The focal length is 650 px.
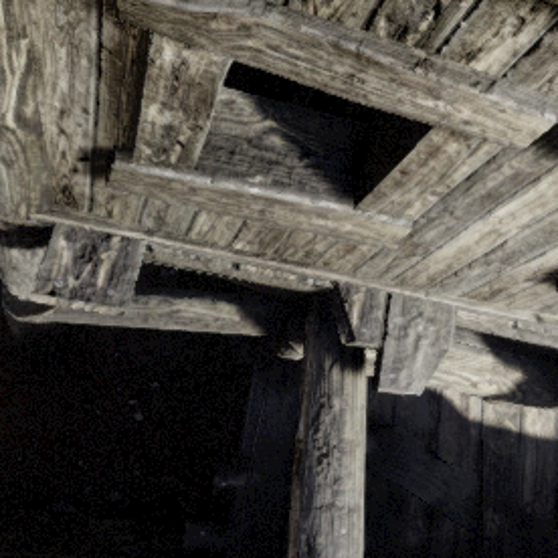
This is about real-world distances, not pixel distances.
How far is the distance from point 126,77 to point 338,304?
6.71 feet

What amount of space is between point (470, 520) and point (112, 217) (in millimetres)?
5266

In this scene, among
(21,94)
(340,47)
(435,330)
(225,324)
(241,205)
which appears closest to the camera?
(340,47)

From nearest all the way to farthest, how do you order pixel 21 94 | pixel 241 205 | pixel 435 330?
pixel 21 94
pixel 241 205
pixel 435 330

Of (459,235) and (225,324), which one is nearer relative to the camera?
(459,235)

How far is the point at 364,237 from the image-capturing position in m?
3.15

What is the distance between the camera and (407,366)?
391cm

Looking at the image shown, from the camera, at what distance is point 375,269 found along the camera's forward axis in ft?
12.3

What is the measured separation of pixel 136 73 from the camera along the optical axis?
226 centimetres

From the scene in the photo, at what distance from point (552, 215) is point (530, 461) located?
5.33 m

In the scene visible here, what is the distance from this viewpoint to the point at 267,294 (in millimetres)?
5031

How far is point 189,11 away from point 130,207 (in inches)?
71.4

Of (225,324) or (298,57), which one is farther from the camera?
(225,324)

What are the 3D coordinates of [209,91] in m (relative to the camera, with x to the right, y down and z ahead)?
(-0.22, -0.63, 2.18)

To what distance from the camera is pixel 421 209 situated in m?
2.93

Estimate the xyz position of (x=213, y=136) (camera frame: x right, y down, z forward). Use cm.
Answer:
(-27, -64, 291)

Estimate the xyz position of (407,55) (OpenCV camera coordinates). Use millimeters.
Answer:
(383, -673, 1848)

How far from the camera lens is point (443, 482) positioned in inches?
272

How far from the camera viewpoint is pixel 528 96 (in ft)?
6.31

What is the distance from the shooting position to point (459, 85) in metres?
1.87

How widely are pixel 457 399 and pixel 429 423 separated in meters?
0.44

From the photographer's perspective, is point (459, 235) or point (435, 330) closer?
point (459, 235)

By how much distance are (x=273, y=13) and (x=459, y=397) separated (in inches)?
241
